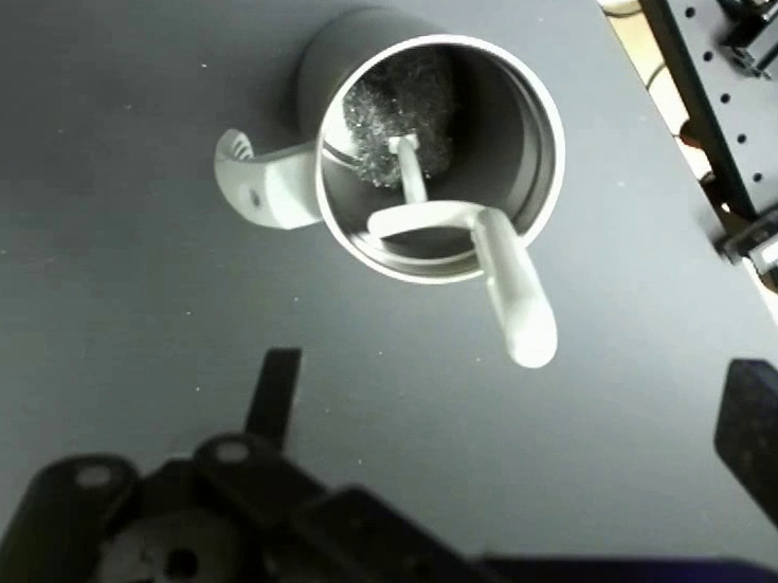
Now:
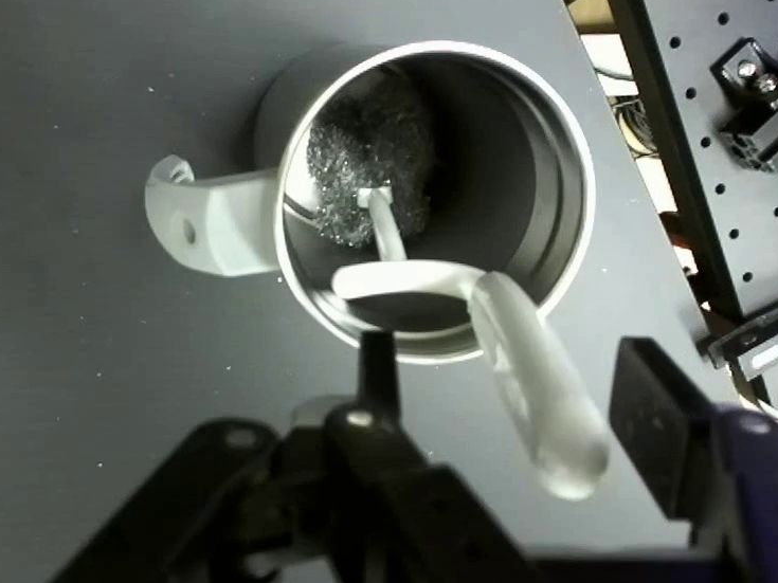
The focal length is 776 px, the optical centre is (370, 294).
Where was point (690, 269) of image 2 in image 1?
[706, 174]
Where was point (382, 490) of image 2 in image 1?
on the gripper
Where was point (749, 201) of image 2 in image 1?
[754, 107]
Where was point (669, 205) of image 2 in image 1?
[682, 116]
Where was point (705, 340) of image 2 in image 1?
[721, 239]
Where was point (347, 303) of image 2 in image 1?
[381, 240]
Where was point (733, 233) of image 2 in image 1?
[740, 138]
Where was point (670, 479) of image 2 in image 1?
on the gripper
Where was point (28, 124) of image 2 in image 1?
[104, 108]
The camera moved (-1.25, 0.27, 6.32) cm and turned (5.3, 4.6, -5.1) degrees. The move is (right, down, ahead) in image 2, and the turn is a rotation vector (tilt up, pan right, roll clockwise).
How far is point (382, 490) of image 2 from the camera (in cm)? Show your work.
Match in image 1: it moves with the camera, so can't triangulate
Estimated depth ≈ 9.9 cm
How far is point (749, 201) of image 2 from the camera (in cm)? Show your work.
Match in image 1: (754, 107)
Lens distortion: small
Without the rotation = (754, 107) rotated by (-5.3, -4.6, 5.1) degrees = (685, 217)
Parallax in x = 685 − 749 = -64 px
Pixels from centre = 685 − 370 = 315 px
Depth = (focal length × move right − pixels from centre × move ahead) / parallax = (776 × (-1.25) − 315 × 6.32) / (-64) = (-970 − 1990.8) / (-64) = -2960.8 / (-64) = 46.3 cm
